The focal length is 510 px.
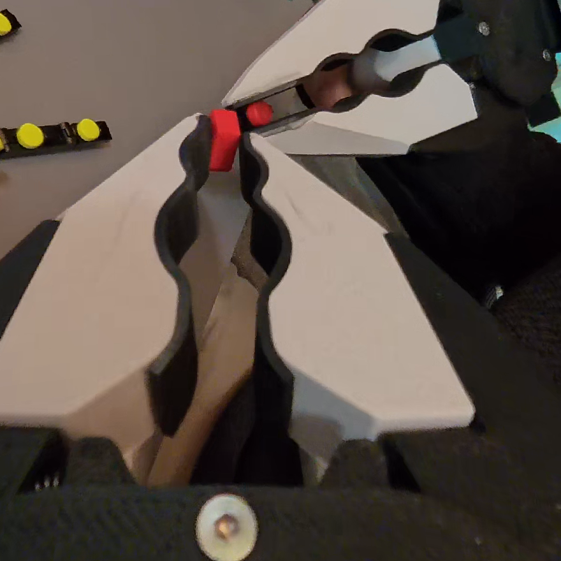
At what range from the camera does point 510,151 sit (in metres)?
0.383

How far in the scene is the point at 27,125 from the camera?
150mm

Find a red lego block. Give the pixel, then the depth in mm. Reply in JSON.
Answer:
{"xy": [224, 138], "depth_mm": 140}

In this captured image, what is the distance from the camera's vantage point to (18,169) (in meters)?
0.155

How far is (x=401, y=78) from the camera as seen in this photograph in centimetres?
19.2

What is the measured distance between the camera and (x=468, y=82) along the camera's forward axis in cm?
20.1

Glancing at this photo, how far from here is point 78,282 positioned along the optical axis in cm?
8.2

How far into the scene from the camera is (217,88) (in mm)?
285

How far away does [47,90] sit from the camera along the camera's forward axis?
0.570 feet
